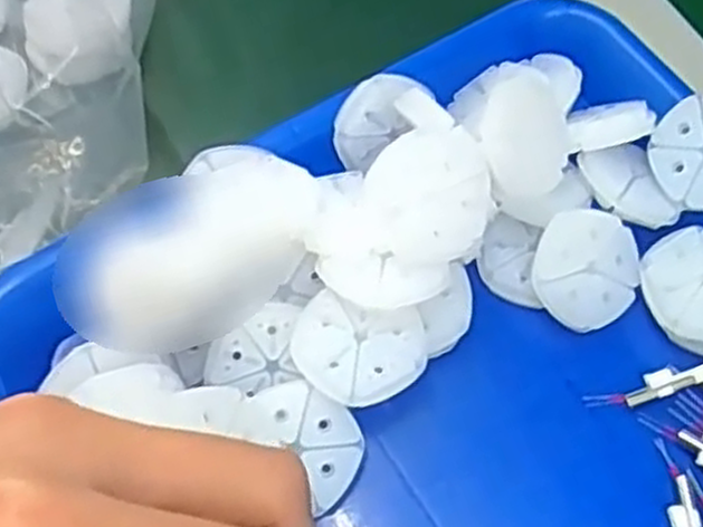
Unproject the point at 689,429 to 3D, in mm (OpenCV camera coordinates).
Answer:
(104, 51, 269)

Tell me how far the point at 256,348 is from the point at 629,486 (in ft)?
0.40

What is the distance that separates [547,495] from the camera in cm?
26.7

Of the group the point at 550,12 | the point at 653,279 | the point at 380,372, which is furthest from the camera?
the point at 550,12

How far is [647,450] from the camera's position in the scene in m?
0.27

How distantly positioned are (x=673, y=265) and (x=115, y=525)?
0.20 m

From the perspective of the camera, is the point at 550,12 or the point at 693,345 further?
the point at 550,12

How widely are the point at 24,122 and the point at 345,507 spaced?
7.14 inches

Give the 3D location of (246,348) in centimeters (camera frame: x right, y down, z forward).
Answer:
(-3.1, 2.6, 26.8)

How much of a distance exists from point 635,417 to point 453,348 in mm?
61

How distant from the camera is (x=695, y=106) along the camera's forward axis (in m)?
0.29

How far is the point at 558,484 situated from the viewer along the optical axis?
26.8 centimetres

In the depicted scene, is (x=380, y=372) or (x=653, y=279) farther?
(x=653, y=279)

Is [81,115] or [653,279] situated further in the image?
[81,115]

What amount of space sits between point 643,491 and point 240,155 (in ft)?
0.52

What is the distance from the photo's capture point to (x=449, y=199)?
0.851 feet

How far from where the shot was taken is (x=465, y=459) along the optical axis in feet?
0.90

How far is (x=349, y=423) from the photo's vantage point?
0.26m

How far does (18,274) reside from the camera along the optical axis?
27.4 centimetres

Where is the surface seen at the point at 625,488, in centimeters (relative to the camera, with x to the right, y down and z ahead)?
(8.3, 6.8, 26.4)

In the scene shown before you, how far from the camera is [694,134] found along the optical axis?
287mm

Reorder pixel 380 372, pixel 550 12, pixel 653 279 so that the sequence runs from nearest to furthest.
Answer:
pixel 380 372 < pixel 653 279 < pixel 550 12

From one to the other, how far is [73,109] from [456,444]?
185 mm
